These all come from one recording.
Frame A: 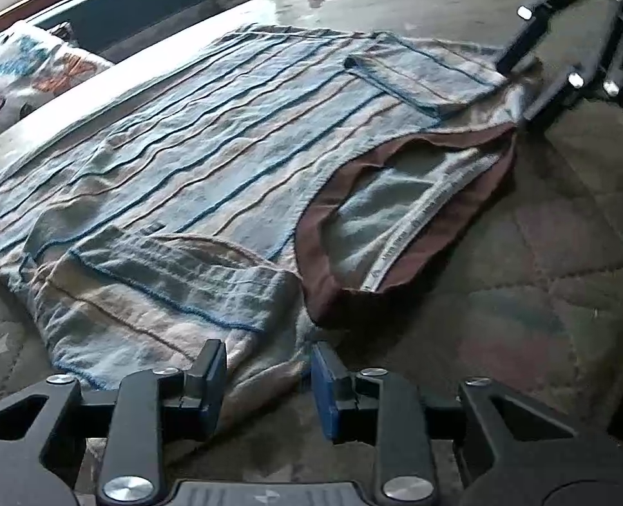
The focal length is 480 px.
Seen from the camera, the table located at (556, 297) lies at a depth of 19 cm.
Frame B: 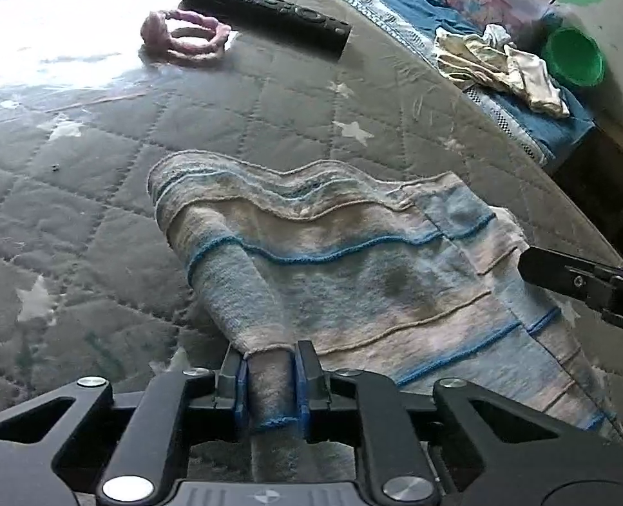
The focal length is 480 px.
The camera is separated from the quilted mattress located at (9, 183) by 21 cm.
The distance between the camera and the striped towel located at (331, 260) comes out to 21 cm.
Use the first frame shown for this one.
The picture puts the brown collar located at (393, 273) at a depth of 21 cm.
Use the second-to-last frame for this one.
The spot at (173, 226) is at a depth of 28 cm.
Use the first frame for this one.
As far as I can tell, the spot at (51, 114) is 54 cm from the camera.
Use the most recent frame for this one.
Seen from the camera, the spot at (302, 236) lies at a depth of 21 cm.
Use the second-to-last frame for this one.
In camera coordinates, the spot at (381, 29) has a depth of 48 cm.
